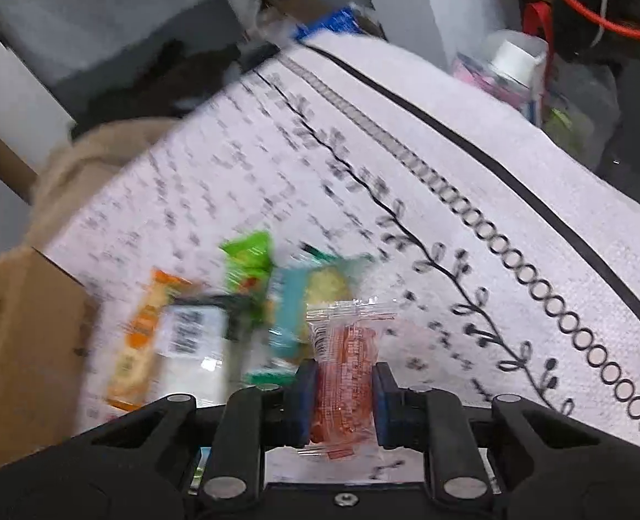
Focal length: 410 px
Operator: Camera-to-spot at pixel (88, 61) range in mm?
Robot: 1451 millimeters.
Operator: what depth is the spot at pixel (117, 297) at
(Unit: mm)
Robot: 327 millimeters.
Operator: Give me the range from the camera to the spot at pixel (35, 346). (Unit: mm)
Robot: 253 millimeters.
